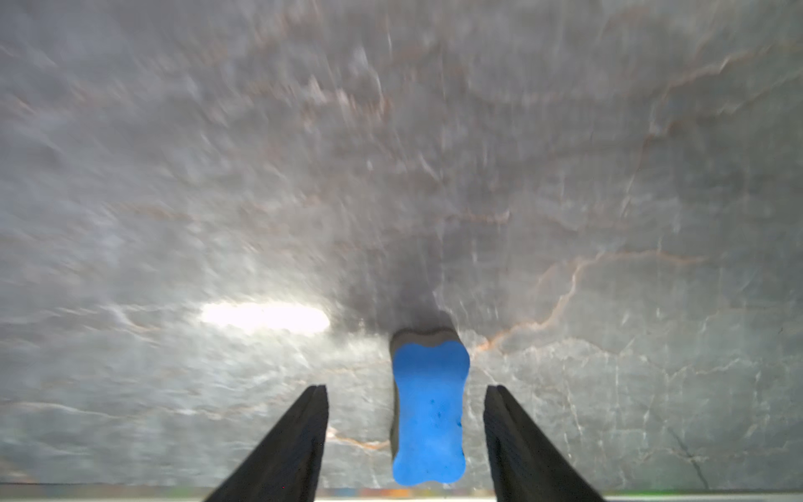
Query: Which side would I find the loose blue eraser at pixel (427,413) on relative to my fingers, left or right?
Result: right
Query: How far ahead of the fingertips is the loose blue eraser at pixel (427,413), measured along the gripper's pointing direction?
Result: about 2.6 cm
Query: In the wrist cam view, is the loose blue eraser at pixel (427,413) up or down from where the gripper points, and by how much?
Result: 4.2 cm down
